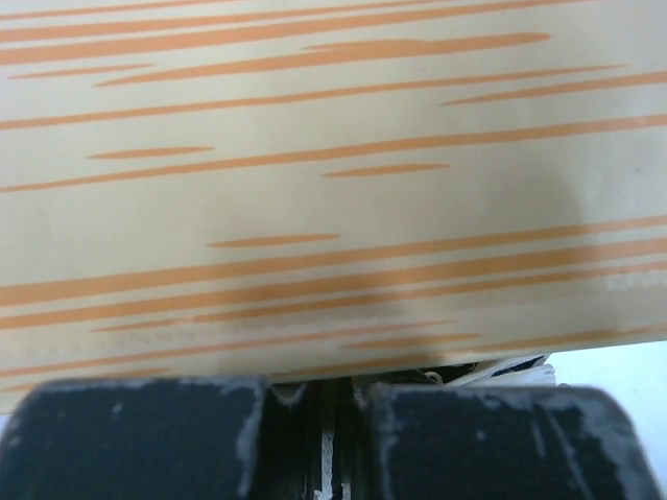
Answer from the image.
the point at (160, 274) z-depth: 3.0in
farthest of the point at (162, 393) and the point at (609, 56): the point at (609, 56)
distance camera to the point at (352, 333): 2.9in
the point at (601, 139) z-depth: 3.3in
